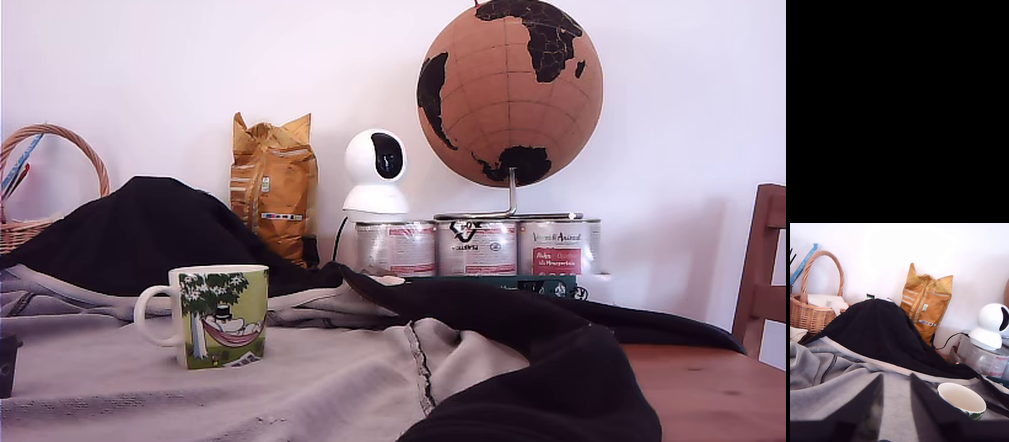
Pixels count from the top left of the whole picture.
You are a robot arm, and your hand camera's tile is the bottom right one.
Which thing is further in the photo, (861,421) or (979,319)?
(979,319)

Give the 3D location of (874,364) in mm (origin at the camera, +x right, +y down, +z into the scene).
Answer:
(-60, 78, 496)

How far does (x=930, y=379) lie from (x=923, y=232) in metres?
0.400

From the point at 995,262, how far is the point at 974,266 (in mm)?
55

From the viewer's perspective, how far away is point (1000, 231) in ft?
1.881

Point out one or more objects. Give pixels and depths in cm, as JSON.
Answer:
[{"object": "basket", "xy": [815, 310], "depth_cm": 52.7}]

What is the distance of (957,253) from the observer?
1.963 feet

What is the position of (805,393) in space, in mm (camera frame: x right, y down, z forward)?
(-171, 111, 370)

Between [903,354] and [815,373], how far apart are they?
0.208 meters

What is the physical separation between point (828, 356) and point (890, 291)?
11.10 inches

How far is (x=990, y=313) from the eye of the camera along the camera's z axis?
20.47 inches

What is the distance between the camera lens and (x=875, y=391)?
0.341 feet

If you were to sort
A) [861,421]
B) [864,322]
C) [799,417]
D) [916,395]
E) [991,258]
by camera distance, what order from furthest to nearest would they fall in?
[991,258]
[864,322]
[799,417]
[916,395]
[861,421]

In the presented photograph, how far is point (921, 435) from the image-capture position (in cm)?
10.1

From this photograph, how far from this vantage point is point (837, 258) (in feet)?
1.986

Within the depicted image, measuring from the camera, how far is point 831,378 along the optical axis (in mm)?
455

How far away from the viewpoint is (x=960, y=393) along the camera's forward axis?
1.287ft

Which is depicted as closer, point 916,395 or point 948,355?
point 916,395
